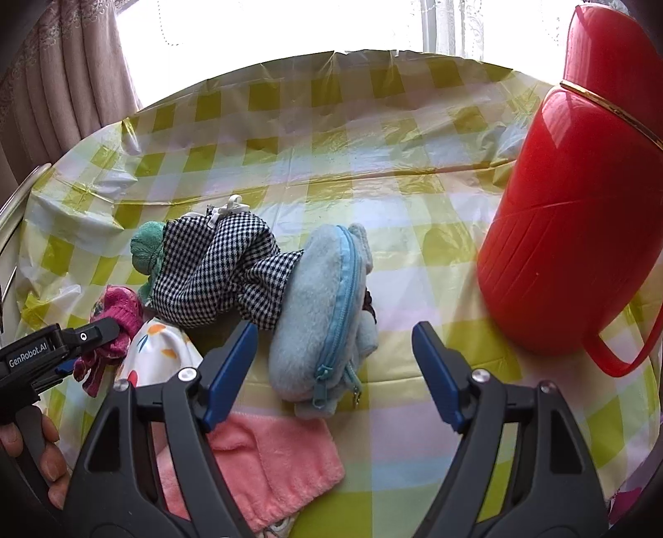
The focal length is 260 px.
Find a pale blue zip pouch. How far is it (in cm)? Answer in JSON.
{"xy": [327, 318], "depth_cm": 11.5}
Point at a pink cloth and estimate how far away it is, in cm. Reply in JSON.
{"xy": [269, 463], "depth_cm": 10.4}
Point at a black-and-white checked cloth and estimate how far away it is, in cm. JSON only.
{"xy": [216, 272], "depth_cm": 15.3}
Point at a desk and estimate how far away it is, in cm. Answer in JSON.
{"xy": [331, 137], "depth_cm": 37.5}
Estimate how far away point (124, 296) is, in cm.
17.3
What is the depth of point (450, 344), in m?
0.159
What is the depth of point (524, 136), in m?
0.259
